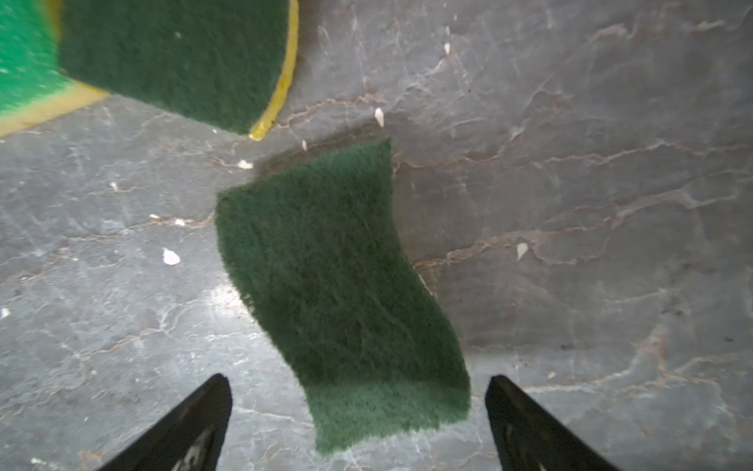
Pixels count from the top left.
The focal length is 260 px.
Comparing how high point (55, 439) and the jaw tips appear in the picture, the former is lower.
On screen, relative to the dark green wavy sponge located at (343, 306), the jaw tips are lower.
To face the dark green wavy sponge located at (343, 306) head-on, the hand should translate 0.2 inches left and 0.8 inches up.
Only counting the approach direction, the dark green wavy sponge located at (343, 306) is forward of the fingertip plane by 0.6 inches.
